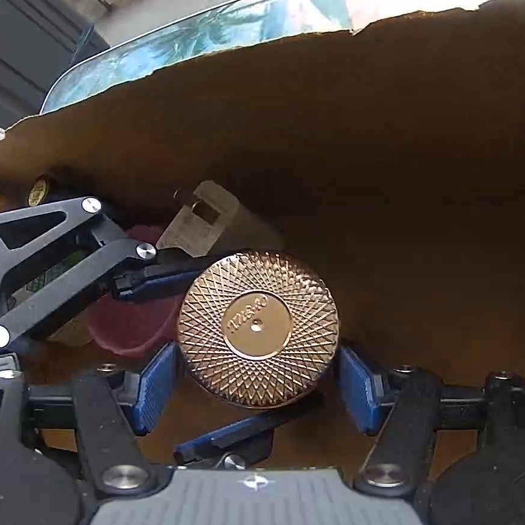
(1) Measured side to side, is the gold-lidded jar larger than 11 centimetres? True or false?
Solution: False
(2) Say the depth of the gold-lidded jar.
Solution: 13.5 centimetres
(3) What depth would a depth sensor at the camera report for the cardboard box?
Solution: 15.9 centimetres
